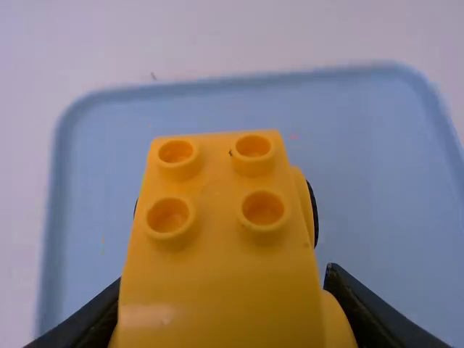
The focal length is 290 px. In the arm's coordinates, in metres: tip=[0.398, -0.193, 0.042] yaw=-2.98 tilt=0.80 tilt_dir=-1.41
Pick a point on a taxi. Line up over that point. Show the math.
Taxi: pixel (217, 283)
Going straight down, the gripper lands at: (234, 281)
Error right in the picture ≈ -0.003 m
Error up in the picture ≈ 0.000 m
Picture right, in the arm's axes = (cos(yaw), sin(yaw)) = (cos(-2.98), sin(-2.98)) = (-0.987, -0.161)
Picture up, in the arm's axes = (-sin(yaw), cos(yaw)) = (0.161, -0.987)
Move = error right × picture right + error up × picture up = -0.003 × (-0.987, -0.161) + 0.000 × (0.161, -0.987) = (0.003, 0.000) m
Goal = tip + move = (0.398, -0.193) + (0.003, 0.000) = (0.401, -0.193) m
Length of the move = √(0.003² + 0.000²) = 0.003 m
Lined up to begin with (within 0.02 m)? 0.003 < 0.02, so yes
